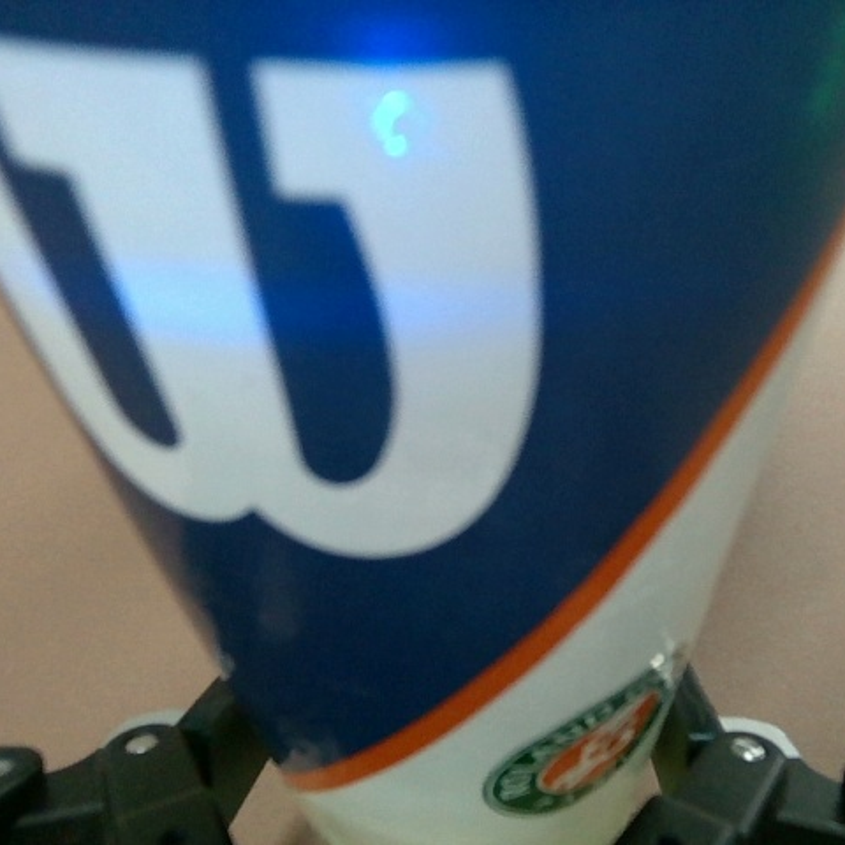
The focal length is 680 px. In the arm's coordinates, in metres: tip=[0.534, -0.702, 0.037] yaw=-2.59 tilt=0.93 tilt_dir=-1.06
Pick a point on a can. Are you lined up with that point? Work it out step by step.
Can: at (470, 354)
Spot straight below the gripper: (466, 688)
Offset right in the image ~ 0.002 m
Offset up in the image ~ -0.013 m (measured in the arm's xy plane; from this camera angle, the point appears above the landing spot)
Image right, in the arm's axes = (cos(yaw), sin(yaw)) = (cos(-2.59), sin(-2.59)) = (-0.852, -0.524)
Image up, in the arm's axes = (-sin(yaw), cos(yaw)) = (0.524, -0.852)
Move = offset right * image right + offset up * image up = 0.002 * (-0.852, -0.524) + (-0.013) * (0.524, -0.852) = (-0.009, 0.010) m
Target = tip + move = (0.534, -0.702) + (-0.009, 0.010) = (0.525, -0.692) m
Length of the move = sqrt((-0.009)**2 + 0.010**2) = 0.013 m
Lined up (within 0.02 m)? 0.013 < 0.02, so yes
